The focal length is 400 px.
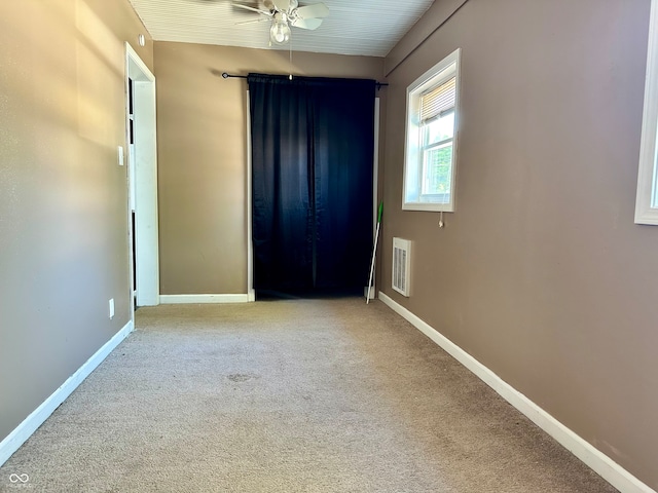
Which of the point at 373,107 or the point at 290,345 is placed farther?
the point at 373,107

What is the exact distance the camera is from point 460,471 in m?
1.56

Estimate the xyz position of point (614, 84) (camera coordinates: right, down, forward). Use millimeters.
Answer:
(1072, -608, 1519)

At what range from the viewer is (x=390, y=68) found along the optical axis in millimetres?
4199

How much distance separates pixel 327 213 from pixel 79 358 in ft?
8.71

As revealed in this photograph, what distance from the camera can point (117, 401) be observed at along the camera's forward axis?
6.91 feet

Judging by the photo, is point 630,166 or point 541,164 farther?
point 541,164

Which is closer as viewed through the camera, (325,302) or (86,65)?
(86,65)

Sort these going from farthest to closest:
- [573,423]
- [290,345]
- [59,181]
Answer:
[290,345]
[59,181]
[573,423]

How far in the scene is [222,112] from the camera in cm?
415

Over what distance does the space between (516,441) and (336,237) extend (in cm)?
287

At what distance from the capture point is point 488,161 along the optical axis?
2.38 meters

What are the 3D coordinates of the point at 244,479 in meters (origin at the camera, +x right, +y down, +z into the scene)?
(-0.32, 0.87, 1.51)

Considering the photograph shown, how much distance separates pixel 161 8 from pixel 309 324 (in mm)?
2894

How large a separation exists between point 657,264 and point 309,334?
7.71 feet

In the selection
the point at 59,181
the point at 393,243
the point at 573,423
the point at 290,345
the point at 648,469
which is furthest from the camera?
the point at 393,243

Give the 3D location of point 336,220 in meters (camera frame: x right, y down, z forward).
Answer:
(0.08, -0.28, 4.36)

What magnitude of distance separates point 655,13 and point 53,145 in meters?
2.55

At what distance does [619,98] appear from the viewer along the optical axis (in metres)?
1.50

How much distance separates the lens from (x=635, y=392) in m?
1.44

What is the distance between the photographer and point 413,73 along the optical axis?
358 centimetres

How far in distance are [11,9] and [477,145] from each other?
7.82 ft

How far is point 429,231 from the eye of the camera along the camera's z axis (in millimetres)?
3209
